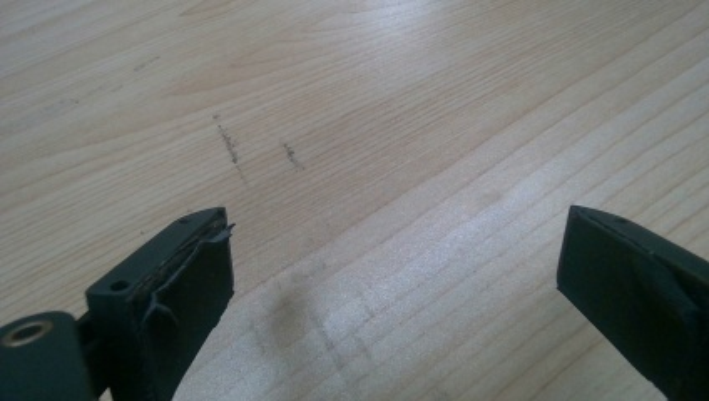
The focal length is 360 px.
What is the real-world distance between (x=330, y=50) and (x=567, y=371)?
0.521 feet

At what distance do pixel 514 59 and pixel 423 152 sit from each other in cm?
6.5

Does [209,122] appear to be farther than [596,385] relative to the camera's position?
Yes

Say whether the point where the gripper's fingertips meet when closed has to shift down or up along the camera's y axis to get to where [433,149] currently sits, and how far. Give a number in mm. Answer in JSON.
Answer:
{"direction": "up", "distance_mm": 28}

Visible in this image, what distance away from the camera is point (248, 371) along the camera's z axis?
11.3 cm

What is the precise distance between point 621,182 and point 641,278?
0.078 metres

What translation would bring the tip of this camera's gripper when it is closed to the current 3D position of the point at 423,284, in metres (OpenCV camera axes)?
(0.013, 0.020, 0.007)

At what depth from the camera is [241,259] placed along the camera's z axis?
130 mm

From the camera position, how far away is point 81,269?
0.440ft

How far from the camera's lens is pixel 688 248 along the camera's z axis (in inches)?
4.64

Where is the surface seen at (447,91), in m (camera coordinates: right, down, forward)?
(0.040, -0.048, 0.157)

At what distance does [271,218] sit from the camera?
137mm

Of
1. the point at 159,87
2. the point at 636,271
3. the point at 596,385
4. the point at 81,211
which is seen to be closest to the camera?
the point at 636,271

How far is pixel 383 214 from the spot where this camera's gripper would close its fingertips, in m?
0.020

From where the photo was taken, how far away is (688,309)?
2.41 inches

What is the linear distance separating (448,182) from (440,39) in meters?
0.078

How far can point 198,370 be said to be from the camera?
11.4 centimetres

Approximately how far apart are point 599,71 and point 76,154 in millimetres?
232

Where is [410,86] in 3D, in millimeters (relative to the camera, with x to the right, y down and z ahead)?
(24, -51, 160)

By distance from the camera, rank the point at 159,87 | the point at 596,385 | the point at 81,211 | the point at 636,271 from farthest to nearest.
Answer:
the point at 159,87 > the point at 81,211 > the point at 596,385 > the point at 636,271

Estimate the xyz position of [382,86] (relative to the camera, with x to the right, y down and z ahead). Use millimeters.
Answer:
(12, -51, 162)

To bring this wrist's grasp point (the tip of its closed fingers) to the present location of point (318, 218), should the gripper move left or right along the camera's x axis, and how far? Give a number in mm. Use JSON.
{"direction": "left", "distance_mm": 23}

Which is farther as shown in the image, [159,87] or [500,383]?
[159,87]

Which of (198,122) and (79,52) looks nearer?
(198,122)

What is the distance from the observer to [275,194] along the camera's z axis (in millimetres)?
141

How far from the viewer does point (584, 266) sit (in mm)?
85

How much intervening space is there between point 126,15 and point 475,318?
23.4 cm
